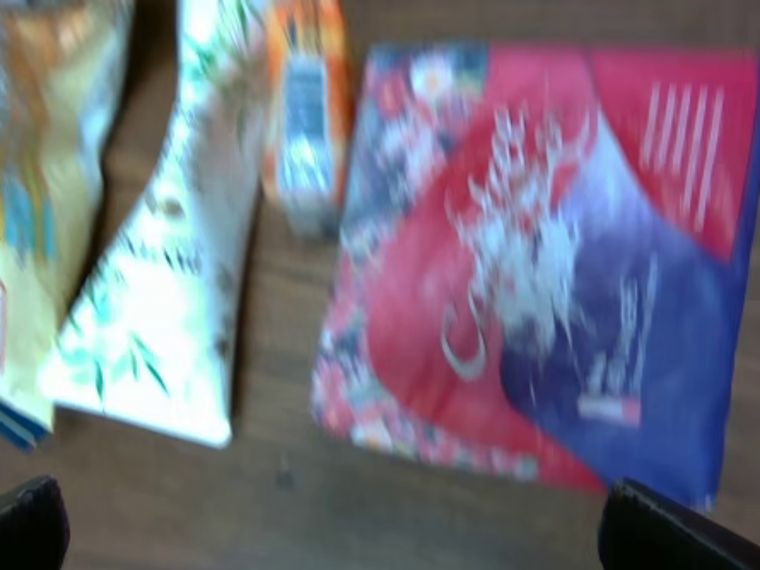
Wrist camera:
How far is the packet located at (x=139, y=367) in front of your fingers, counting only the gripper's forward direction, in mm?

About 108 mm.

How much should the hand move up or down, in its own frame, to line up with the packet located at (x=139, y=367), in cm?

Down 3.8 cm.

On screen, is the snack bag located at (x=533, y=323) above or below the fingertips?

Above.

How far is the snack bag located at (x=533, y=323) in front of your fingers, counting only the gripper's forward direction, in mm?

About 68 mm.

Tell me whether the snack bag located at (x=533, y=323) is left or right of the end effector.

Right.

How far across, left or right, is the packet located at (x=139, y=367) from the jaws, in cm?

Left 7.3 cm.

